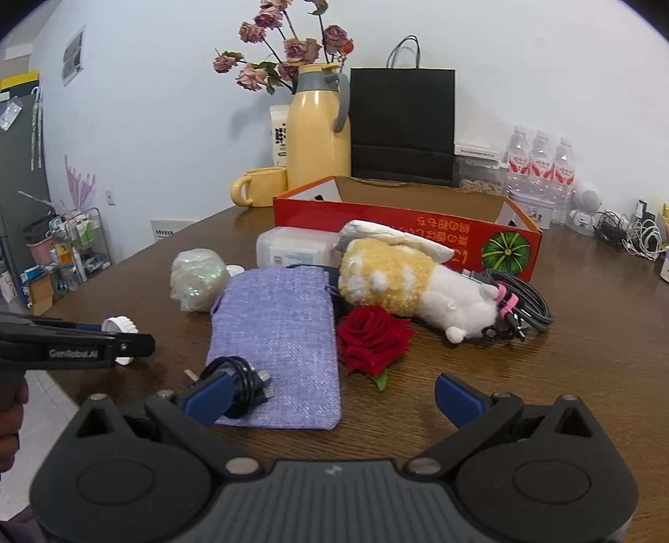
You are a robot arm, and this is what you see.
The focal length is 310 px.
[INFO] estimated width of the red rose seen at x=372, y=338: 4.8 centimetres.
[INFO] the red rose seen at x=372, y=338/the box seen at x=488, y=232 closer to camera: The red rose.
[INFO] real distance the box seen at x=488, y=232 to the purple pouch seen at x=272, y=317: 24.7 centimetres.
